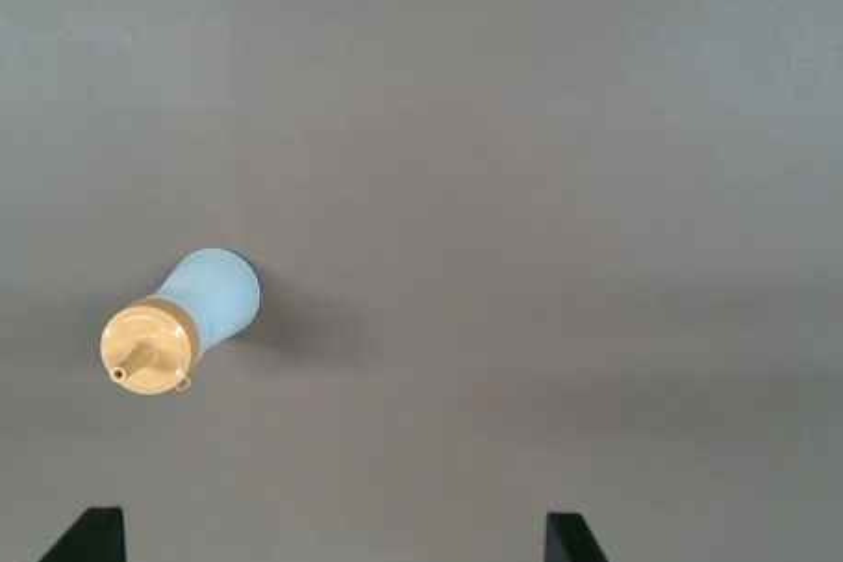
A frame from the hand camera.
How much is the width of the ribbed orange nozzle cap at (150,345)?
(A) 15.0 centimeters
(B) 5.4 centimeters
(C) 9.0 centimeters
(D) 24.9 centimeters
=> B
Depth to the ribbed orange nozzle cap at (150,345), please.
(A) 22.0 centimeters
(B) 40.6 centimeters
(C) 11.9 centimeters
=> B
